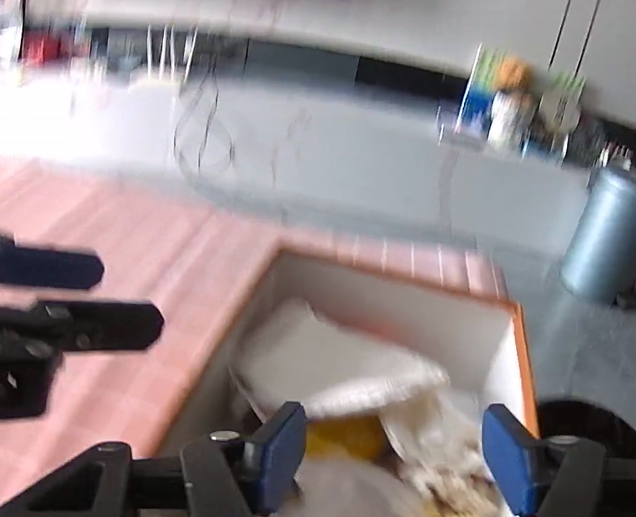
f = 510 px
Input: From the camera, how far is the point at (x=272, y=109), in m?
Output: 1.631 meters
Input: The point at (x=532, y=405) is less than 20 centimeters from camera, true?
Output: no
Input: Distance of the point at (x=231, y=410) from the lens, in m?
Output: 0.402 meters
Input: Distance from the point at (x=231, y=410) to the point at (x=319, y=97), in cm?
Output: 150.2 centimeters
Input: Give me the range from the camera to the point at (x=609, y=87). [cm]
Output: 159.2 centimeters
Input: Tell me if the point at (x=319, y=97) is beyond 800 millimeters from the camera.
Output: yes
